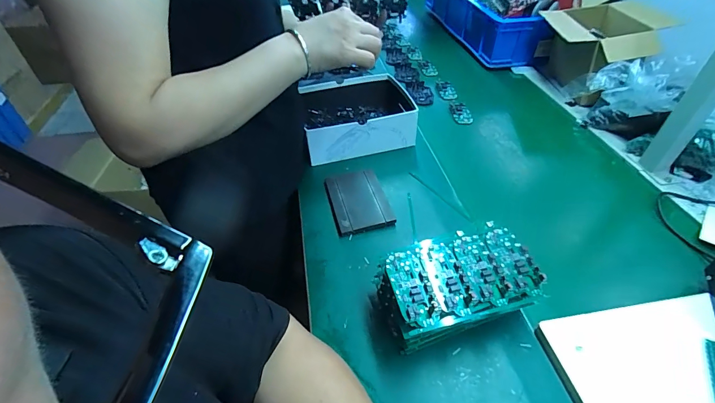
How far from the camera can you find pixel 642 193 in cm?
75.2

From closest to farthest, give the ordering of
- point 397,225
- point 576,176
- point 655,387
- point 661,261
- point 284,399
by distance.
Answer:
point 284,399 → point 655,387 → point 397,225 → point 661,261 → point 576,176

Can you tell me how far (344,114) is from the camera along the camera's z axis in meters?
0.839

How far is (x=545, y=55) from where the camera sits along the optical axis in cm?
107.4

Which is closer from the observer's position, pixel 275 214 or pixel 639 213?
pixel 275 214

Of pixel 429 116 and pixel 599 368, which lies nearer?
pixel 599 368

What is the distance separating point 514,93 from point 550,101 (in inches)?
4.45

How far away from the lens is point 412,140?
2.493 ft

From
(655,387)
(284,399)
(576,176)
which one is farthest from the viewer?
(576,176)

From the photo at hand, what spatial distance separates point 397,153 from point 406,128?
2.41 inches

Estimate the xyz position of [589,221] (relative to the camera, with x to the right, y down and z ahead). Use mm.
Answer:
(574, 50, 880)

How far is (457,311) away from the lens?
0.425 meters

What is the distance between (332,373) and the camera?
388 mm

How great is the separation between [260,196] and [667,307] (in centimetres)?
64.4

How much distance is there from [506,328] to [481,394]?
0.324ft

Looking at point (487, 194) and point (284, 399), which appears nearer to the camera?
point (284, 399)

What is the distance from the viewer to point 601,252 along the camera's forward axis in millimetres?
832

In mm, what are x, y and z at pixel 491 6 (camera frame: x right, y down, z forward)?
(414, -604, 1103)

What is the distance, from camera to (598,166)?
85.3 cm

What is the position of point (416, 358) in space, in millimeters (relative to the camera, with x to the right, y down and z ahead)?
(75, 201, 459)

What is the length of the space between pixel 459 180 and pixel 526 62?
1.602 feet

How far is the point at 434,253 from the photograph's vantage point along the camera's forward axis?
467 millimetres

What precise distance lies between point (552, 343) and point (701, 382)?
0.160 m
